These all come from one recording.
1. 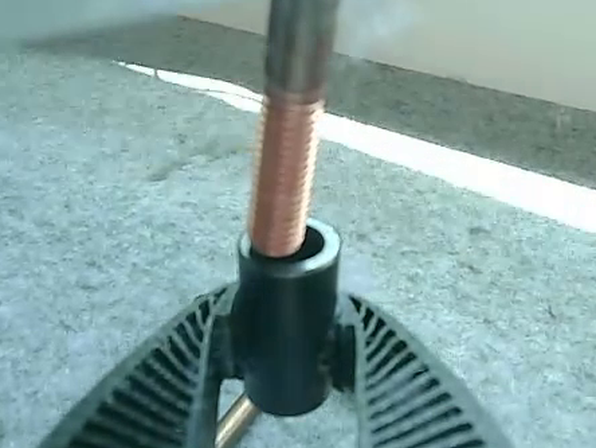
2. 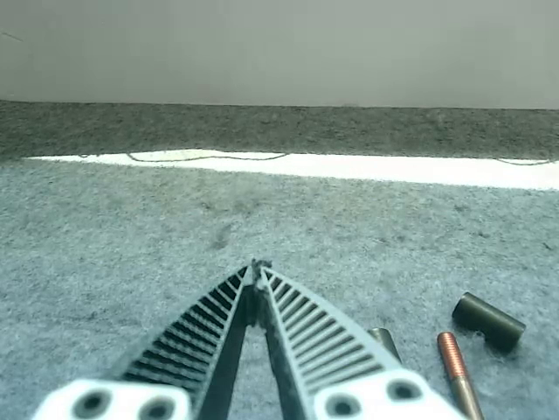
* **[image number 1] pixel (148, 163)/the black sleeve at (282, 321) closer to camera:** The black sleeve at (282, 321)
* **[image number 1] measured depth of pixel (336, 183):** 0.36 m
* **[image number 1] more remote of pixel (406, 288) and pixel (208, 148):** Pixel (208, 148)
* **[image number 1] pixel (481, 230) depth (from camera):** 0.33 m
